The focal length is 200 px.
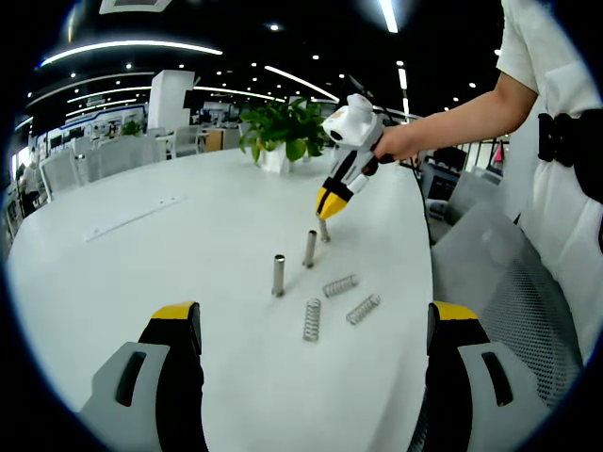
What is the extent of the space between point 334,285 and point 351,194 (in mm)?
142

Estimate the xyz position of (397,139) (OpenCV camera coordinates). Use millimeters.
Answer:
(135, -126, 271)

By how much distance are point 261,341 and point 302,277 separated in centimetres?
11.5

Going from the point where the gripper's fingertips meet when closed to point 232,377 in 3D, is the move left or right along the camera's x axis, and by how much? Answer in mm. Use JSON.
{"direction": "left", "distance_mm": 74}

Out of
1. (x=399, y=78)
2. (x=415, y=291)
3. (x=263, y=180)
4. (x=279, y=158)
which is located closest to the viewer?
(x=415, y=291)

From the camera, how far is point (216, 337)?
0.164 metres

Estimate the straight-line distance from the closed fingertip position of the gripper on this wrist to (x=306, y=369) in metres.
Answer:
0.090

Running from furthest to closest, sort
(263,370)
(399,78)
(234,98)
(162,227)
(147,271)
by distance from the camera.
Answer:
1. (234,98)
2. (399,78)
3. (162,227)
4. (147,271)
5. (263,370)

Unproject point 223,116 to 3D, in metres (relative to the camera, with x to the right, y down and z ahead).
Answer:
(-2.861, -3.480, 5.548)

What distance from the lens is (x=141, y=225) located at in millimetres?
306

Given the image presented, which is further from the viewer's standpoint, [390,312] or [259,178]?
[259,178]

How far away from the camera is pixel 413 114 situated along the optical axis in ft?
16.962

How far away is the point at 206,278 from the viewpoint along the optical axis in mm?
236

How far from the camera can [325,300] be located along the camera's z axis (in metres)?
0.238

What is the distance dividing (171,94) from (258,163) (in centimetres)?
583.6

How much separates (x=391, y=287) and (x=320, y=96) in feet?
22.300

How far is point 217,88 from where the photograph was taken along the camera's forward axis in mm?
4964

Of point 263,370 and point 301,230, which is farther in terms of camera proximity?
point 301,230

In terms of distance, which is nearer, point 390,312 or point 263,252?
point 390,312

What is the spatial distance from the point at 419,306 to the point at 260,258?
248 millimetres

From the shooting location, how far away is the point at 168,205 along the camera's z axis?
15.63 inches

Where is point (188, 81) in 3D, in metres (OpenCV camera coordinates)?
(-3.581, -4.132, 4.009)

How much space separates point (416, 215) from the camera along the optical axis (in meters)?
0.565

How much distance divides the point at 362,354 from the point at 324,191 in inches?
10.08

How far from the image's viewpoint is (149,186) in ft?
1.609

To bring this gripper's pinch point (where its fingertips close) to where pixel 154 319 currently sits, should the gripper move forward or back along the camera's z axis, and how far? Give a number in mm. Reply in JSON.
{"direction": "back", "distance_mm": 47}

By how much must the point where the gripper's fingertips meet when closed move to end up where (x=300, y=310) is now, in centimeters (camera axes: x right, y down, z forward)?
(-1.5, 4.7, 10.3)
